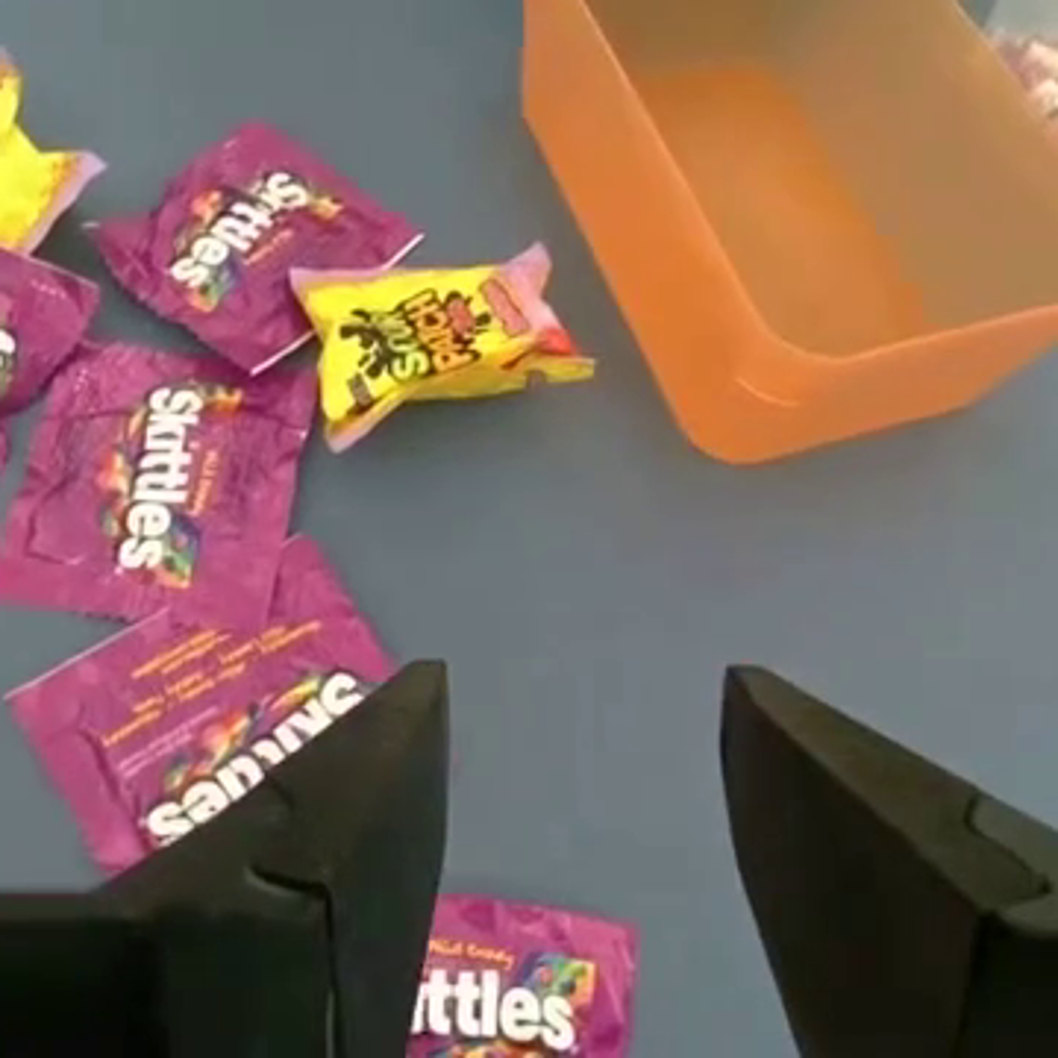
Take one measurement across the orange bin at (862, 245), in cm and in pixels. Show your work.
Physical size: about 13.4 cm
Edges: (606, 271), (1006, 74)
Apparent size = sqrt((1006 - 606)^2 + (271 - 74)^2) = 446 px
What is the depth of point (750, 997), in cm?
22.6
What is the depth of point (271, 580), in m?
0.248
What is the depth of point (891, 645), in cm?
27.2
